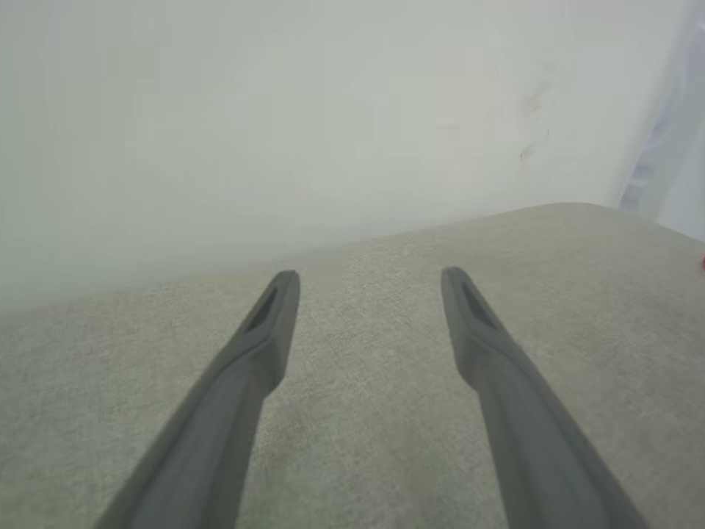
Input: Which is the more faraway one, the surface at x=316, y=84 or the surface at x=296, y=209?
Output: surface at x=296, y=209
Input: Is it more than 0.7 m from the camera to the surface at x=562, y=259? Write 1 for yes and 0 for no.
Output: 0
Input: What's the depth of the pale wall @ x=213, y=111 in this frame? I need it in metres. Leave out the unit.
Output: 0.390
